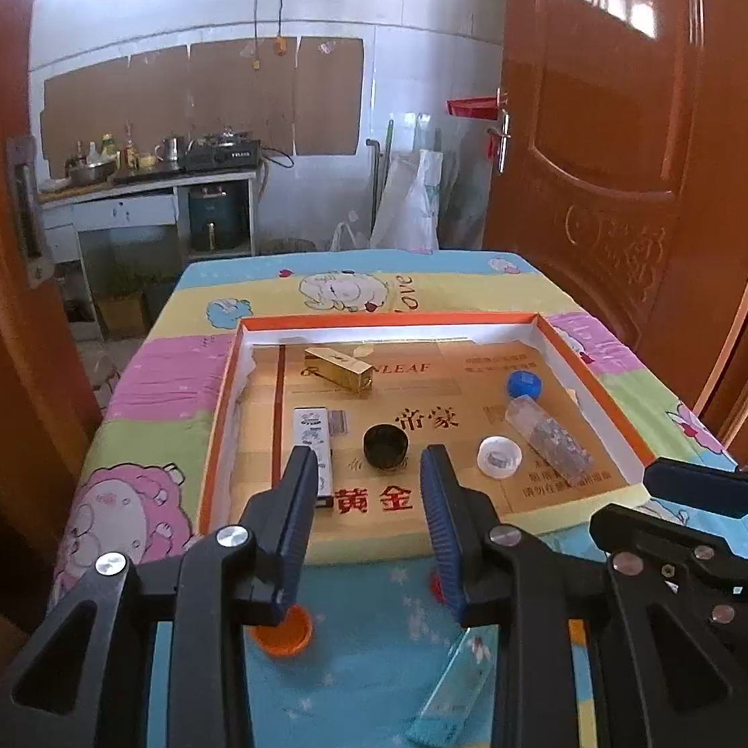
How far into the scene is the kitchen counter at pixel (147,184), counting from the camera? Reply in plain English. The range from the camera to the kitchen counter at pixel (147,184) is 1385 mm.
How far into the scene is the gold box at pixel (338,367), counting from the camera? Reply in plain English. The range from the camera to the gold box at pixel (338,367) is 331 mm.
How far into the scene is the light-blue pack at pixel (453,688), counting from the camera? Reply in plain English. The range from the camera to the light-blue pack at pixel (453,688) is 140 mm.
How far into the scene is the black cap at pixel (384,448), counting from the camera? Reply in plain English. The range from the camera to the black cap at pixel (384,448) is 268 mm.
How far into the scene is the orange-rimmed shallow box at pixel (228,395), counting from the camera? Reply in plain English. The range from the camera to the orange-rimmed shallow box at pixel (228,395) is 292 mm.
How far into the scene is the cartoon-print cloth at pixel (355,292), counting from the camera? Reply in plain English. The range from the camera to the cartoon-print cloth at pixel (355,292) is 494 mm.
